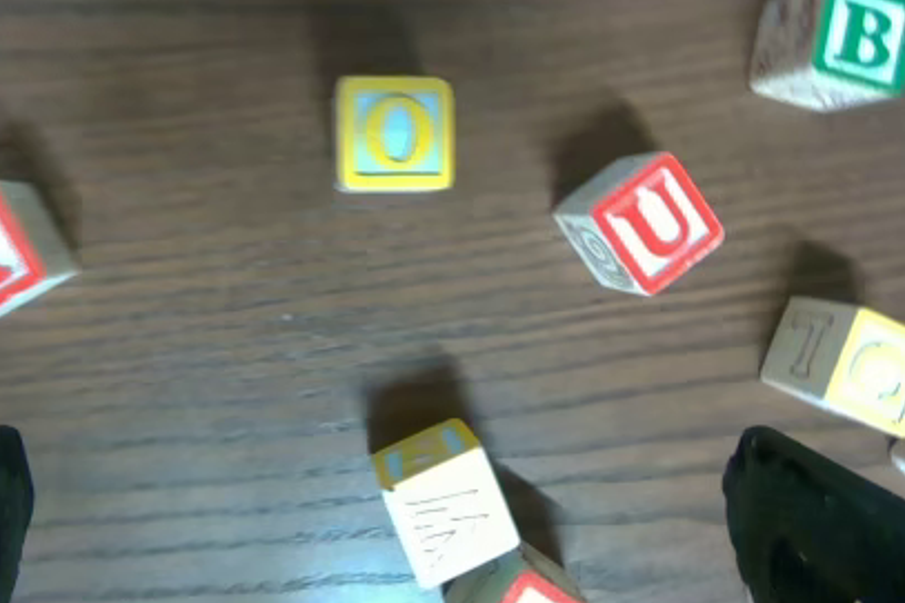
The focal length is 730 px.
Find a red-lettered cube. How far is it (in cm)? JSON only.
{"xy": [637, 216], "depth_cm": 19.9}
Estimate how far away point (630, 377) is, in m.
0.230
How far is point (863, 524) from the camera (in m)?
0.066
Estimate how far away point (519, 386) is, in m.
0.227
